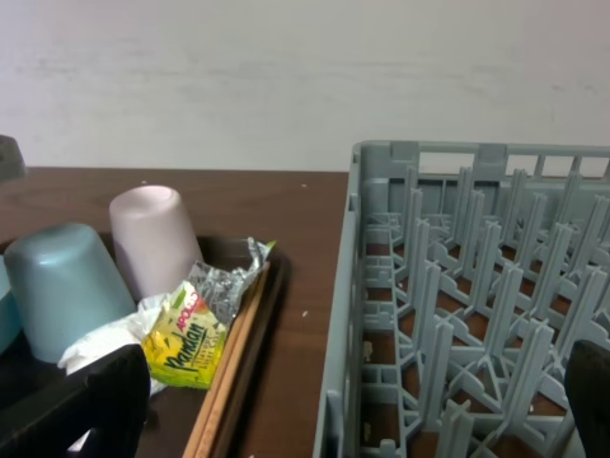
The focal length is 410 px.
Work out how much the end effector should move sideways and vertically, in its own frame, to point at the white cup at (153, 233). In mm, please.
Left: 165 mm, down: 70 mm

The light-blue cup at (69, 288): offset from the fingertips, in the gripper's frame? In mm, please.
Left: 197 mm, down: 82 mm, forward: 163 mm

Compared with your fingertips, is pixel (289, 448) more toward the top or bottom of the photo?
Bottom

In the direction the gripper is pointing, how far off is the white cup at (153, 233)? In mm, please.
About 224 mm

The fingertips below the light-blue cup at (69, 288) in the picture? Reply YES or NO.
YES

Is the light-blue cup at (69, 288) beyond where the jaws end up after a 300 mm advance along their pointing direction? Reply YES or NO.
NO

